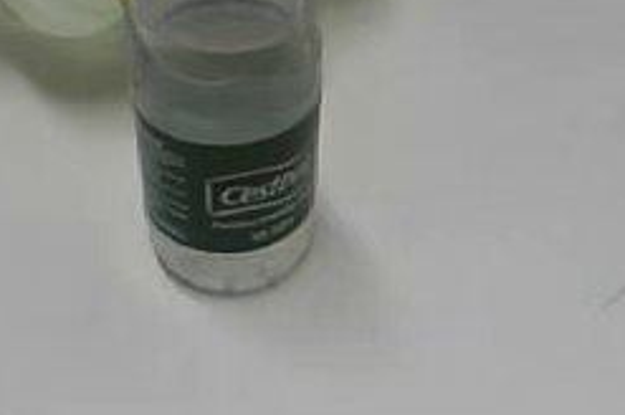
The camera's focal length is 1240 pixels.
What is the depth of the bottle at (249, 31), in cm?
36.5
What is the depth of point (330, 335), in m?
0.431
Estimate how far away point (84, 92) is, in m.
0.495
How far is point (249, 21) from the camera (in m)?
0.351
